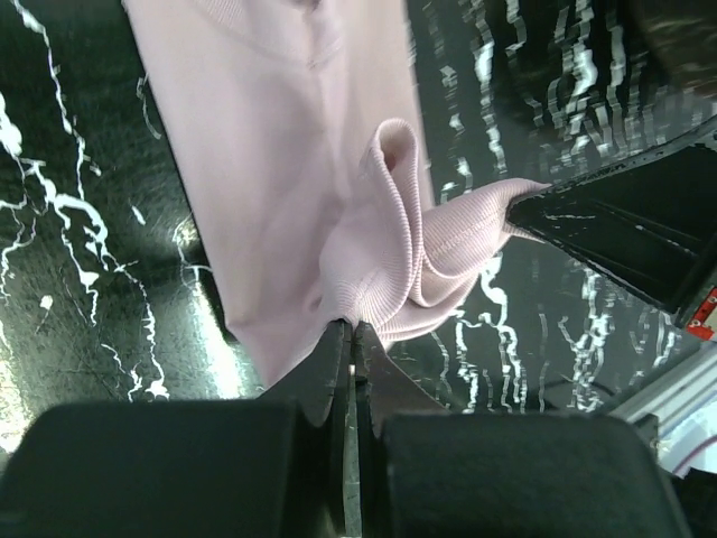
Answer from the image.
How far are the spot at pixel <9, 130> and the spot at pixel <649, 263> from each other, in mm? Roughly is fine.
280
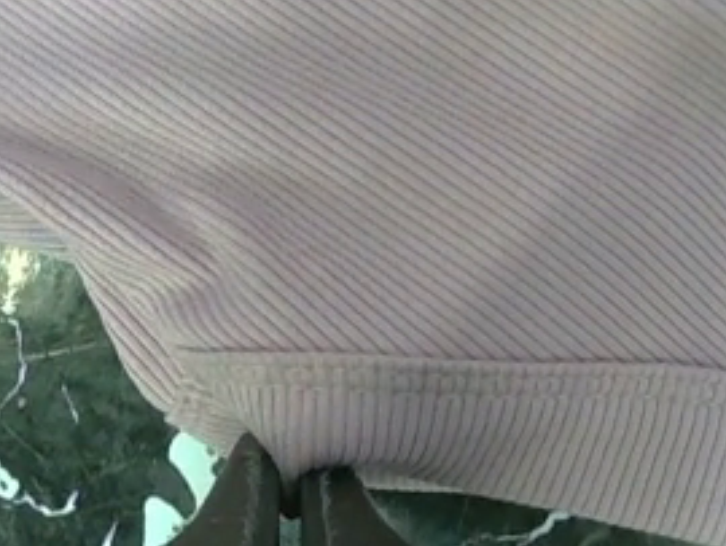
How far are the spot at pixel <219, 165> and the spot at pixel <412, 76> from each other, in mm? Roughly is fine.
27
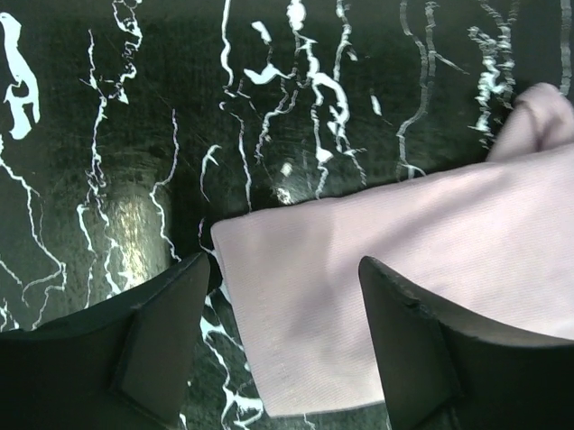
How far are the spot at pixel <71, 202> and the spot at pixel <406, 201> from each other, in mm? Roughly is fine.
163
